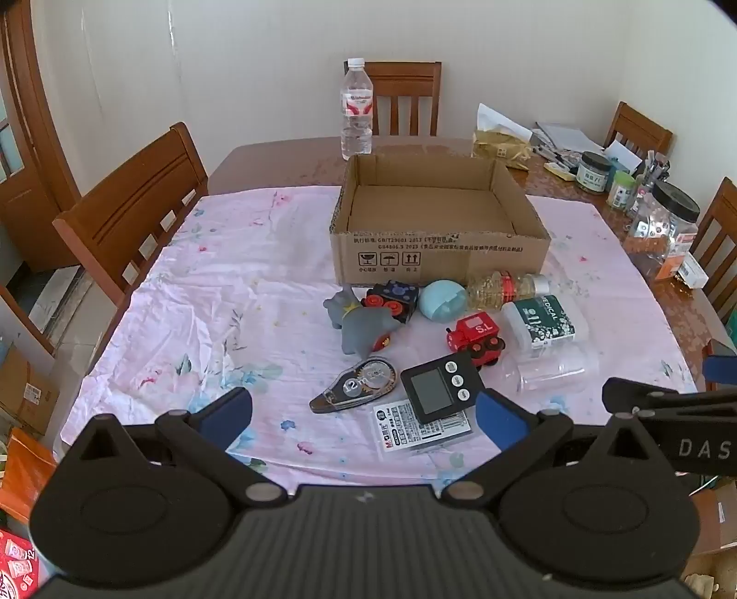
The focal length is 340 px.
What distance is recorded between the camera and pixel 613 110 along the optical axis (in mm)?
1136

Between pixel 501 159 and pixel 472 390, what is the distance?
1.862 ft

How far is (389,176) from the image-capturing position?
1.797ft

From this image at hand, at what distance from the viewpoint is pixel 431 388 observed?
0.949 ft

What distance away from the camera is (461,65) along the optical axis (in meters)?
1.113

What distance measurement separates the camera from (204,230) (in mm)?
509

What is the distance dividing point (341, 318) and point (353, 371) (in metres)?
0.054

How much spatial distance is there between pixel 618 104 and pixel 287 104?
5.237ft

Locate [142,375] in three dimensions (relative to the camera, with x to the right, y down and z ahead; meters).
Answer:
(-0.250, 0.074, 0.323)

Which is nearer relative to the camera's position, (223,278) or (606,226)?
(223,278)

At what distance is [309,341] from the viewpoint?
0.358 m

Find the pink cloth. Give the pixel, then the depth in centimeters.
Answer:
(221, 295), 40.2 centimeters

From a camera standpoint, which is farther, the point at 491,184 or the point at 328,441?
the point at 491,184

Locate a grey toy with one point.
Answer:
(362, 323)

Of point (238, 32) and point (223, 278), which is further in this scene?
point (238, 32)

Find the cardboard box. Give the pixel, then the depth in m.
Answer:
(438,240), 0.353 m

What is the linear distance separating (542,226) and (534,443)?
1.187 ft

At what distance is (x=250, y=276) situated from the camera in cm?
42.1

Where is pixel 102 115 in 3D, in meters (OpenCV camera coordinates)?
(-1.343, -0.996, 1.150)

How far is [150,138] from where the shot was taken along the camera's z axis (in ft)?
4.278
